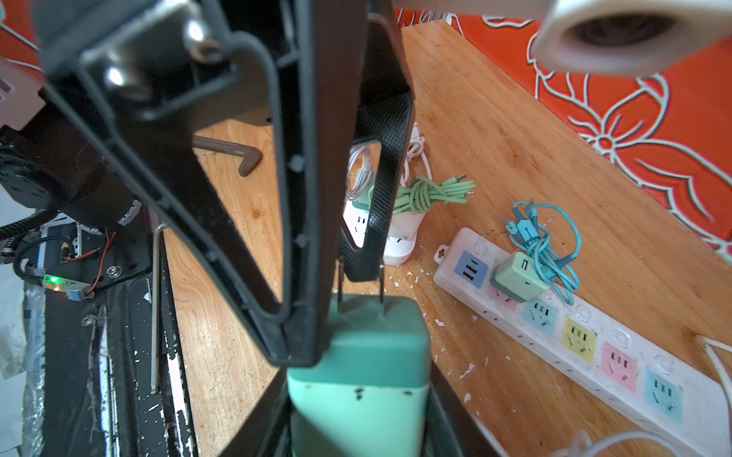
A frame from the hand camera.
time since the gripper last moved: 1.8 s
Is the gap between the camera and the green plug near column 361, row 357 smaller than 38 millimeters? No.
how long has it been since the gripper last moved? 1.8 s
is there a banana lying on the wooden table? no, there's no banana on the table.
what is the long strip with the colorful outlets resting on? on the wooden table
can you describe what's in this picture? a black gripper holds a light green plug over a wooden table with power strips, bundled cables and a red floral-patterned cloth in the background.
